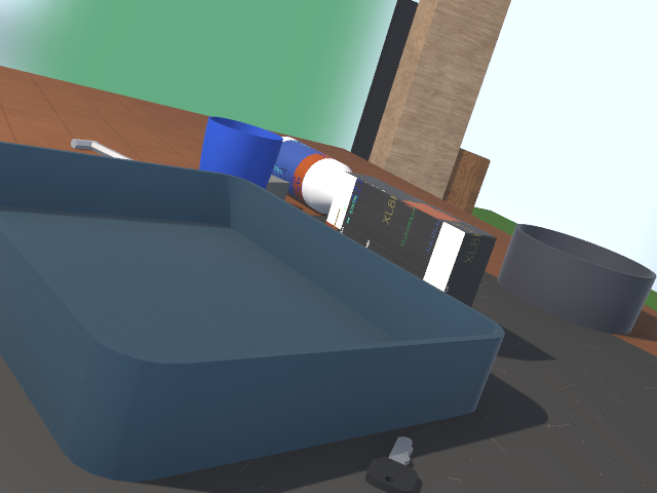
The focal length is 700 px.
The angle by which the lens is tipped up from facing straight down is 76°.
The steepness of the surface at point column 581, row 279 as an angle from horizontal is 89°.
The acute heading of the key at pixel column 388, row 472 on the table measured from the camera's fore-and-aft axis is 14°.
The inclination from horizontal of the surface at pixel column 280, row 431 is 90°.
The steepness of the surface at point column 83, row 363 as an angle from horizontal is 90°.
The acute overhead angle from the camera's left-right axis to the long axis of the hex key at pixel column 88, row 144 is 35°.
